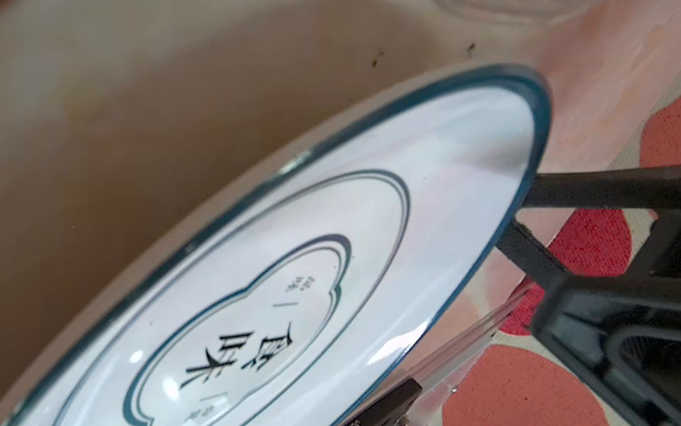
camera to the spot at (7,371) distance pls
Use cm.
8.7

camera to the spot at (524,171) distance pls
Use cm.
17.4

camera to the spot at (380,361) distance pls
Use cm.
23.3

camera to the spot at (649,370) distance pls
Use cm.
14.4

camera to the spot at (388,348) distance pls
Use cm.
22.6

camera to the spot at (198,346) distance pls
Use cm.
11.9

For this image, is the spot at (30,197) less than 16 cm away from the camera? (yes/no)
yes

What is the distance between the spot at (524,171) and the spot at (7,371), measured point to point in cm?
14.9

